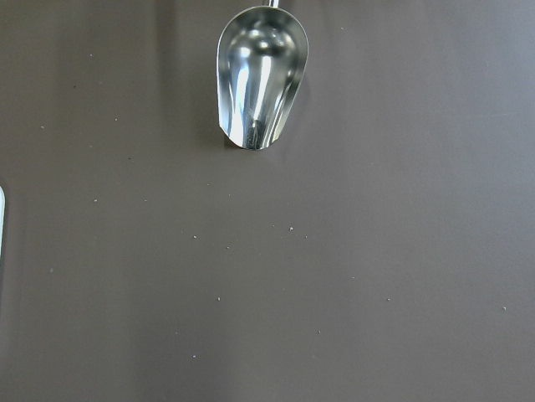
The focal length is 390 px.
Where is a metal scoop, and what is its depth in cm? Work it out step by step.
Location: (258, 74)
Opposite edges: (216, 74), (303, 74)
Size in pixels = 303 - 216 = 87 px
True size ≈ 9.2 cm
Distance = focal length × true size / size in pixels = 390 × 9.2 / 87 = 41.2 cm
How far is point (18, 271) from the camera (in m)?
0.408
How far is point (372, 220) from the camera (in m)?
0.406
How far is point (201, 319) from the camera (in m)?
0.390
